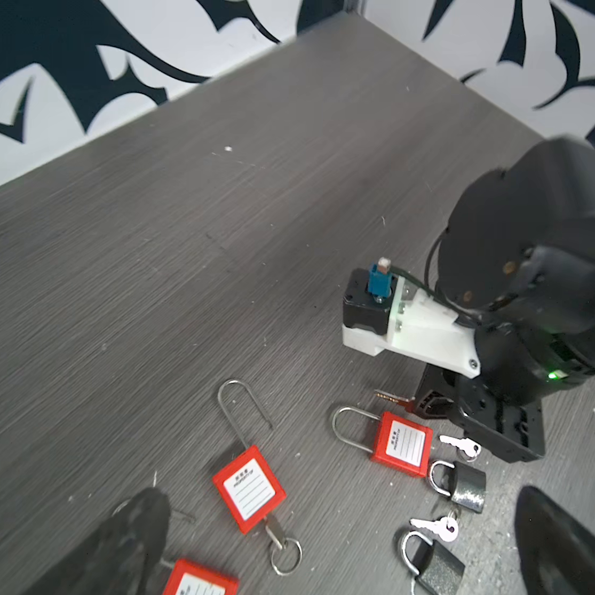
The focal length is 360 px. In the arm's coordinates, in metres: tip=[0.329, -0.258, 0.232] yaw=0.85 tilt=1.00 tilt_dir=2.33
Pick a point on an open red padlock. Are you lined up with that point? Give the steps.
Open red padlock: pixel (249, 490)
Spot straight below the gripper: (295, 525)
Offset right in the image: about -0.038 m
Offset up in the image: about 0.022 m
Image right, in the arm's axes = (cos(yaw), sin(yaw)) = (cos(0.85), sin(0.85)) = (0.660, 0.751)
Image up, in the arm's axes = (-sin(yaw), cos(yaw)) = (-0.751, 0.660)
Move = offset right * image right + offset up * image up = -0.038 * (0.660, 0.751) + 0.022 * (-0.751, 0.660) = (-0.042, -0.014) m
Goal = tip + move = (0.329, -0.258) + (-0.042, -0.014) = (0.287, -0.272) m
Distance to move = sqrt((-0.042)^2 + (-0.014)^2) = 0.044 m
Lined up (within 0.02 m)? 0.044 >= 0.02, so no
